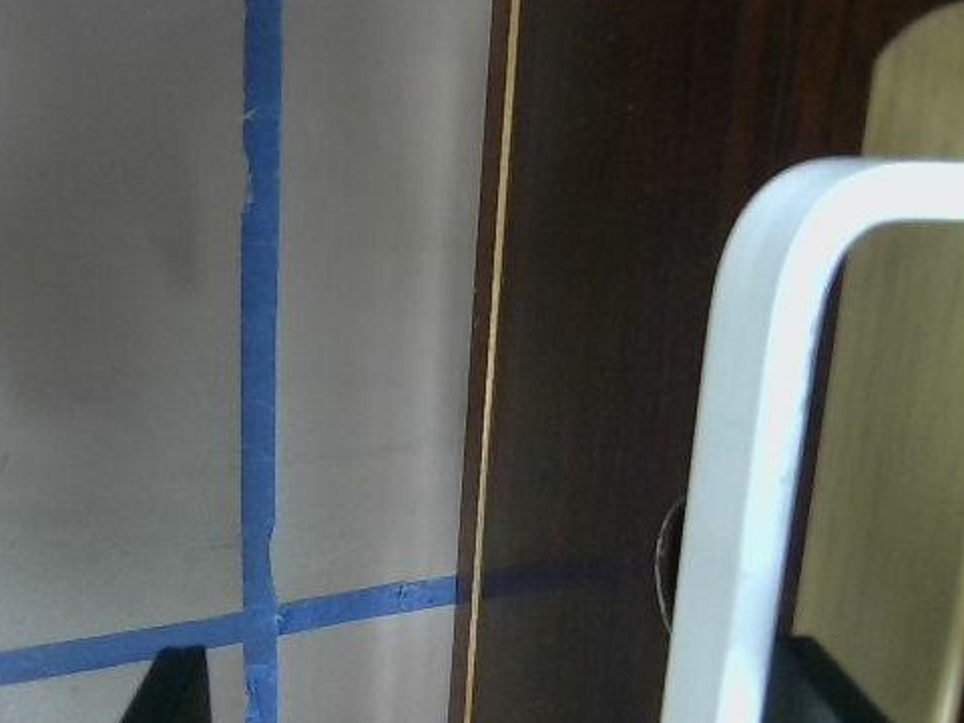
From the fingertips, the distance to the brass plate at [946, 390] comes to 0.09 m.
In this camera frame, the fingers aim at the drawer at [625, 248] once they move up.
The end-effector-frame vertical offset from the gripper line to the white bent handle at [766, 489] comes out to 0.04 m up.
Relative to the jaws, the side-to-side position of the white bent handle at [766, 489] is 0.03 m to the right.
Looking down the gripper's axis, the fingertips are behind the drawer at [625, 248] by 0.05 m.
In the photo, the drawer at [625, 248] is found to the right of the gripper.
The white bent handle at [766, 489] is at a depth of 0.12 m.
